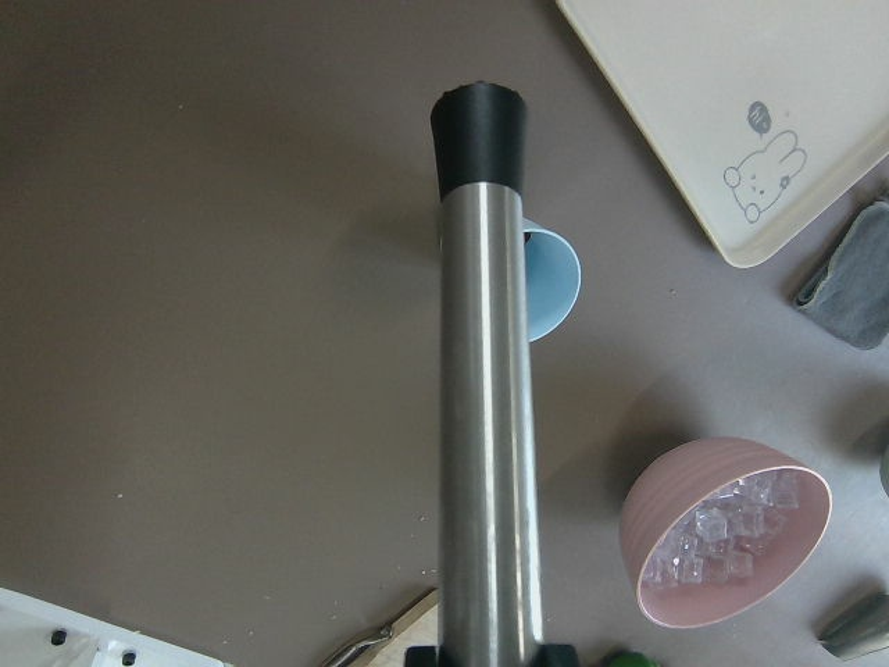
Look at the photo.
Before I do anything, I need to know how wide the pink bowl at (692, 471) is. I'd estimate 19.0 cm.
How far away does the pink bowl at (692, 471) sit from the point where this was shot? Roughly 54.1 cm from the viewpoint.
